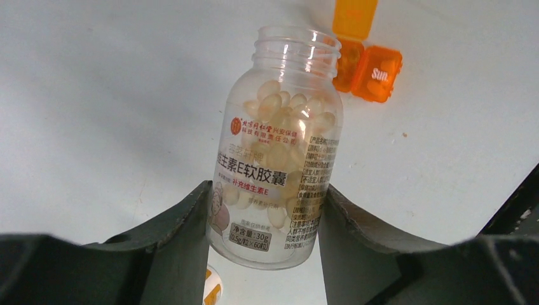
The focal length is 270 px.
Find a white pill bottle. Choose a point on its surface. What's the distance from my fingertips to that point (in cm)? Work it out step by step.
Where the fingertips would meet: at (268, 187), depth ≈ 14.9 cm
White pill bottle: at (283, 110), depth ≈ 9.8 cm
Ahead = object depth − fingertip depth = 9.8 − 14.9 = -5.1 cm
Right of the fingertips ≈ 0.6 cm
Down from the fingertips ≈ -3.4 cm
Total distance = √(ahead² + right² + down²) = √((-5.1)² + 0.6² + (-3.4)²) = 6.2 cm
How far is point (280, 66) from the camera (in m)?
0.101
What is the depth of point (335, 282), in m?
0.103
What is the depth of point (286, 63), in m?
0.100
